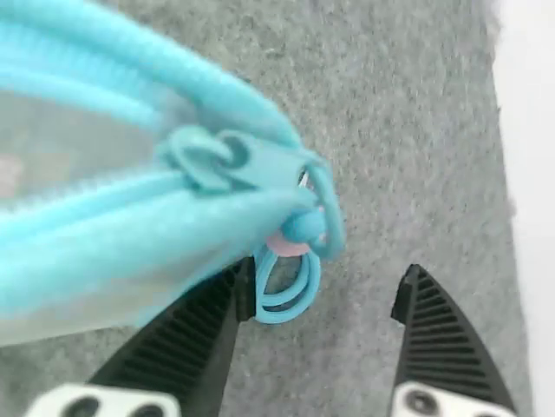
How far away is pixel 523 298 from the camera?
1.071ft

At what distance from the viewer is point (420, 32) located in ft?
0.815

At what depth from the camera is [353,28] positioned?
0.708 feet

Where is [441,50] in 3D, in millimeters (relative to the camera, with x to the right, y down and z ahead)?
(104, -105, 261)

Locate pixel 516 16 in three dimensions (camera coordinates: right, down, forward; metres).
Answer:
(0.169, -0.141, 0.286)

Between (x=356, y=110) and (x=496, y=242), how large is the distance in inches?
6.65

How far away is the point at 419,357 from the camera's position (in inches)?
3.44

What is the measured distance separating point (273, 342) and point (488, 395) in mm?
129

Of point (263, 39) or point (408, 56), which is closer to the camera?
point (263, 39)

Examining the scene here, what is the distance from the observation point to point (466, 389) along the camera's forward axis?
0.078 m

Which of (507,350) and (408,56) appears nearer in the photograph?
(408,56)

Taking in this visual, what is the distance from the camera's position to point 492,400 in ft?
0.247

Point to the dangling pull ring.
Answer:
(286, 285)

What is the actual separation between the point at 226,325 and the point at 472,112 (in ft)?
0.823

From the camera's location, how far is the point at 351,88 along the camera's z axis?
8.50 inches

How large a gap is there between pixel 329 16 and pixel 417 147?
3.85 inches

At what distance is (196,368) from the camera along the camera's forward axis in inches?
3.55

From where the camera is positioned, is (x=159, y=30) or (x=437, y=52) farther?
(x=437, y=52)
